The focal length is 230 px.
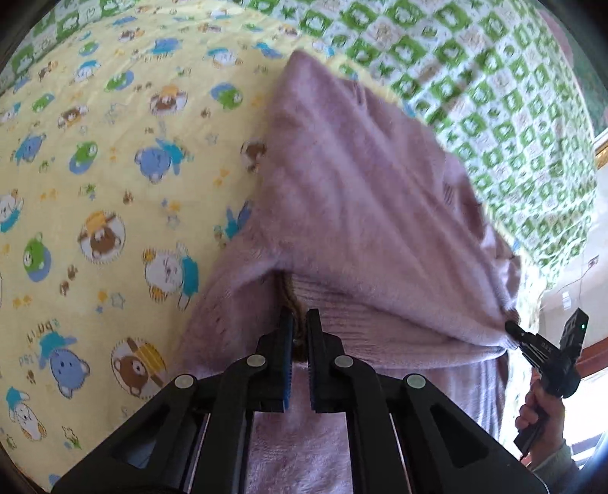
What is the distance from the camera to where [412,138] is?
22.8cm

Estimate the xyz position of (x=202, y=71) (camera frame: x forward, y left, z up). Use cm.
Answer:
(15.3, 8.9, 16.9)

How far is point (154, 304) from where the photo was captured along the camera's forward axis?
109mm

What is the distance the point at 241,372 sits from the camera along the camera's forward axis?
7.0 centimetres

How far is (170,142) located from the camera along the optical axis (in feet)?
0.45

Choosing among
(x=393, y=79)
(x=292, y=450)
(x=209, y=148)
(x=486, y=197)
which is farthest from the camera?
(x=486, y=197)

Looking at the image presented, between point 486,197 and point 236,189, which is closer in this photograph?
point 236,189

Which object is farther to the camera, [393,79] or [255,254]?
[393,79]

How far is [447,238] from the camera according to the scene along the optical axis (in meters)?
0.21

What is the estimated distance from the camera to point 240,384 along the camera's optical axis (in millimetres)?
64

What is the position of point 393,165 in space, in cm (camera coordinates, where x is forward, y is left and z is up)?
(19.3, -8.6, 8.3)

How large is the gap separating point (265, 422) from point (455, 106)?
17.78 inches

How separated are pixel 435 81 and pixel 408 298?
0.33m

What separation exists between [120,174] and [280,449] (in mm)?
201

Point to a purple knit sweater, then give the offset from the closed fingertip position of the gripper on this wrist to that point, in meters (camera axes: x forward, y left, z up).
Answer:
(361, 213), offset (0.028, -0.043, 0.064)

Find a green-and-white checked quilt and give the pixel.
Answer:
(494, 95)

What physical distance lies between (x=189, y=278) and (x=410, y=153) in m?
0.25

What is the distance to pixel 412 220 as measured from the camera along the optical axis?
0.19m

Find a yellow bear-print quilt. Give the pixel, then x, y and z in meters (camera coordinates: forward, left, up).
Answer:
(114, 171), at (0.113, 0.123, 0.055)

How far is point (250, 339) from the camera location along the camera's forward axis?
115mm
